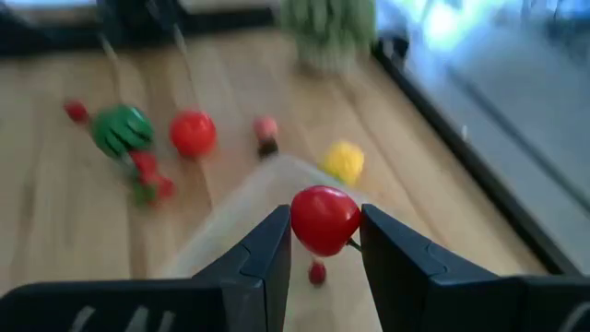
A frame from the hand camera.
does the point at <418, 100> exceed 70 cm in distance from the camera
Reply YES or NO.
NO
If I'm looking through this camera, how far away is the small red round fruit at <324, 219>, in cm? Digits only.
10.0
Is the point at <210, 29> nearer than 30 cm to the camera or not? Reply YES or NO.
NO
